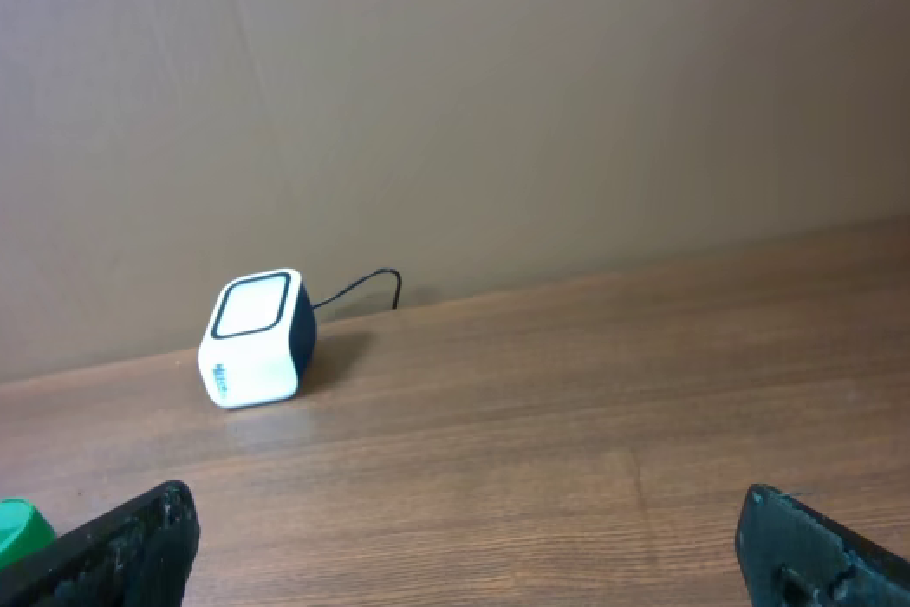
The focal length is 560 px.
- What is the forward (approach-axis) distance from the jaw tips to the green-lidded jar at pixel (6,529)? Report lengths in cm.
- roughly 14.5 centimeters
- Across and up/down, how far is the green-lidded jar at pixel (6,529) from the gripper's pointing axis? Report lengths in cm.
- left: 24.5 centimeters; down: 16.0 centimeters
